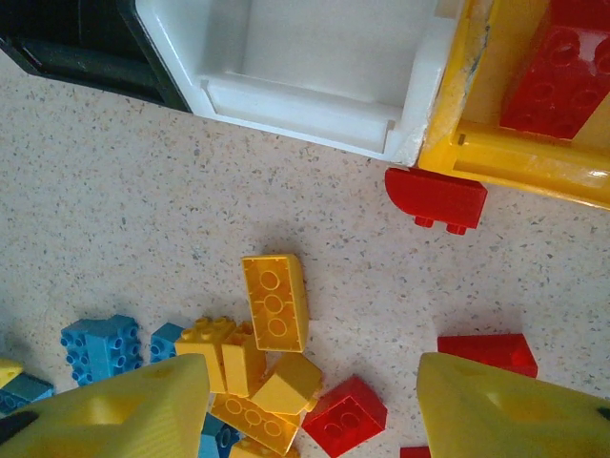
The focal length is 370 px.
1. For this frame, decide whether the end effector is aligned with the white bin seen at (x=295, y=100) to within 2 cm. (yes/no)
no
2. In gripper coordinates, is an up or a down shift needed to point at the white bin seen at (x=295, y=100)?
Move up.
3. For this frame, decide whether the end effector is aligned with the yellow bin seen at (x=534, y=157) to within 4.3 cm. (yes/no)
no
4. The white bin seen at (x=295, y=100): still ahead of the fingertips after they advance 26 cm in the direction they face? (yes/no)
no
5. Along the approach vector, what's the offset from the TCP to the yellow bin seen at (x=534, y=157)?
Estimated 3.2 in.
